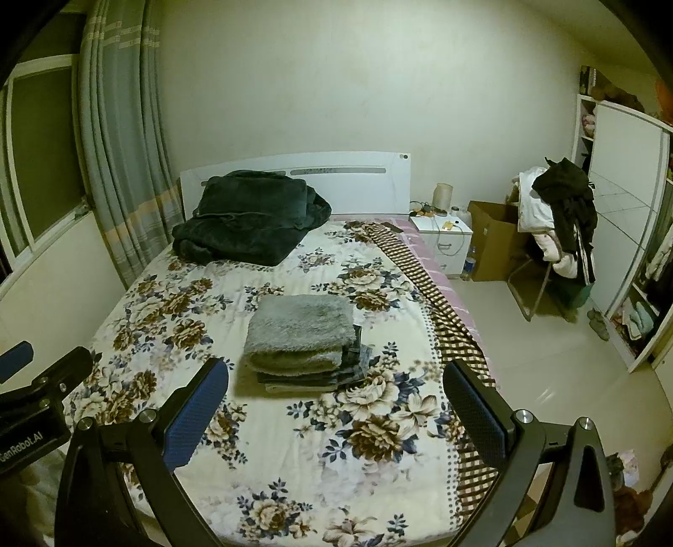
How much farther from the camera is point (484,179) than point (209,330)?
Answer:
About 3.0 feet.
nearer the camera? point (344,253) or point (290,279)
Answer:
Point (290,279).
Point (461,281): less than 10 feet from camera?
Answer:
Yes.
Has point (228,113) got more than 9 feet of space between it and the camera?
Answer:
No.
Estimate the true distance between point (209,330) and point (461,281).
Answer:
About 6.5 feet.
